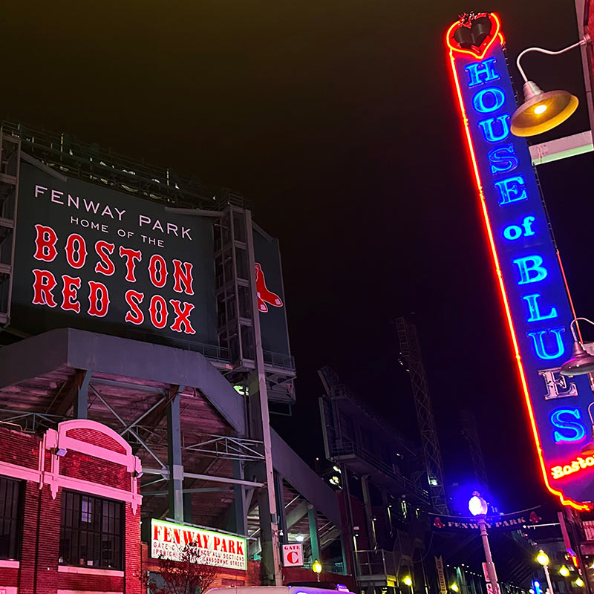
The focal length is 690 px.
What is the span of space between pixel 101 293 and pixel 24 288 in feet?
13.3

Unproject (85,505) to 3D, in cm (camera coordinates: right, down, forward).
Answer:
(-712, 702, 2336)

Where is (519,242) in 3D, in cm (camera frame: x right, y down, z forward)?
(716, -176, 2233)

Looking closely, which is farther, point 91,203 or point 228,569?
point 91,203

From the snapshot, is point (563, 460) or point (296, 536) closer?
point (563, 460)

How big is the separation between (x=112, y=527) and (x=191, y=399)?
1015 cm

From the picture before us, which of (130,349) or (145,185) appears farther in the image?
(145,185)

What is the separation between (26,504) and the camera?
21.0 metres

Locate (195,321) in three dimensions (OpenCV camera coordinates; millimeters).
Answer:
(-5858, 1395, 40062)

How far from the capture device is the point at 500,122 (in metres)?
24.8

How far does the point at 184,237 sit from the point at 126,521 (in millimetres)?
20958

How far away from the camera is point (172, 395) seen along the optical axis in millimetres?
32219

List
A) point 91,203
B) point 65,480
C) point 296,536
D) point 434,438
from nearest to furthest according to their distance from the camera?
point 65,480
point 91,203
point 296,536
point 434,438

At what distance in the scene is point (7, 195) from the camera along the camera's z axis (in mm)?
34625

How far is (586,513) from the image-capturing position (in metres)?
32.8

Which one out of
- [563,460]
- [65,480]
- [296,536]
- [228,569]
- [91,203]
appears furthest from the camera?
[296,536]

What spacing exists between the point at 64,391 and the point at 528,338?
2015 cm

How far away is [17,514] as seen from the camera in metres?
20.8

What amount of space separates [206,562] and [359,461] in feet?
88.5

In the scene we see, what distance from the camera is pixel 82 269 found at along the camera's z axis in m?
36.6

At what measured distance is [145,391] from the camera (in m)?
32.2

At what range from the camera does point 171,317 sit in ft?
128

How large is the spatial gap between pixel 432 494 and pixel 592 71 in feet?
227
